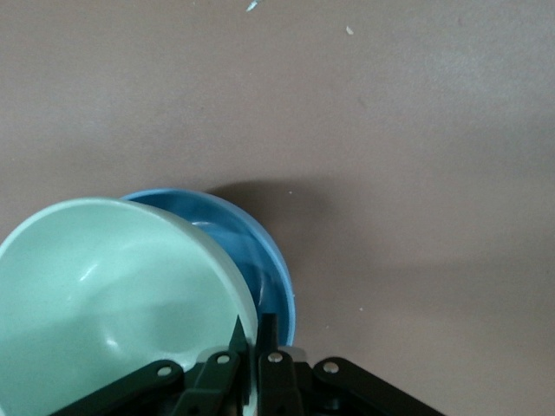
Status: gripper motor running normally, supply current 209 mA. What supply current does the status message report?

The reported supply current is 209 mA.

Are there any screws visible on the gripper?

Yes, there are.

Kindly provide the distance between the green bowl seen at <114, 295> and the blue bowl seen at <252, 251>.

roughly 0.078 m

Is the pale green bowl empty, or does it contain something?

The pale green bowl appears to be empty.

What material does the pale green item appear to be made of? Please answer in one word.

Plastic

